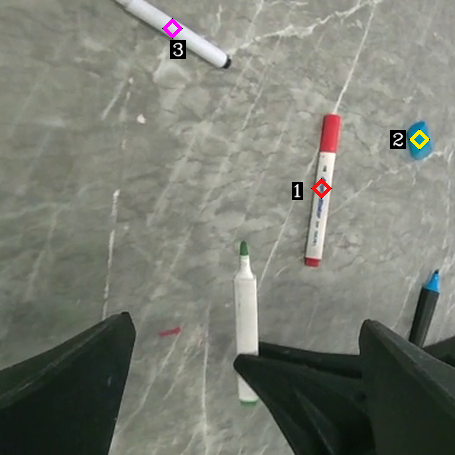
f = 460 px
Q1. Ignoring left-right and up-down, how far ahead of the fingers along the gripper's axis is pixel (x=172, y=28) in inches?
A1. 7.4

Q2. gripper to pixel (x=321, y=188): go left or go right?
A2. right

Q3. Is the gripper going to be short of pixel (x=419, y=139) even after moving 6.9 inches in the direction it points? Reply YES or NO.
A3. YES.

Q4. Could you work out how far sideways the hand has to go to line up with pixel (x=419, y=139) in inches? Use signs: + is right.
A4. +6.3

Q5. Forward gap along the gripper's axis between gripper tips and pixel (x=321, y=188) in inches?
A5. 8.2

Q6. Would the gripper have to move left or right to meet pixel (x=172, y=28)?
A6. left

